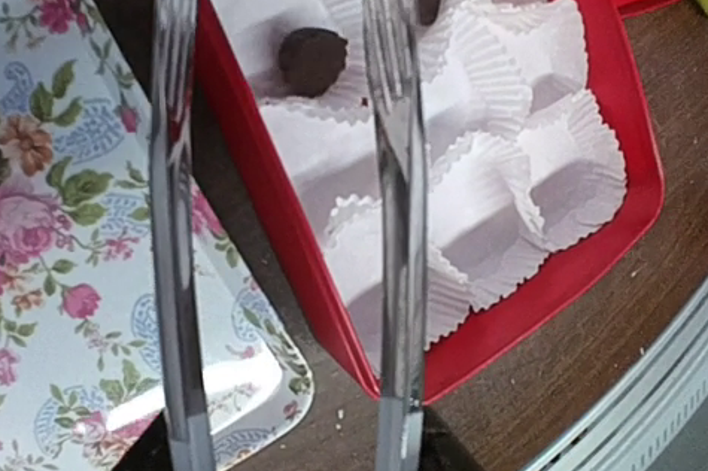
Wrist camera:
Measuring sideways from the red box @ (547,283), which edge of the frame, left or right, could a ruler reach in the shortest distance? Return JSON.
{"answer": "right"}
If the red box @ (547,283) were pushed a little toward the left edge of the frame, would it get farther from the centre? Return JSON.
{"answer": "no"}
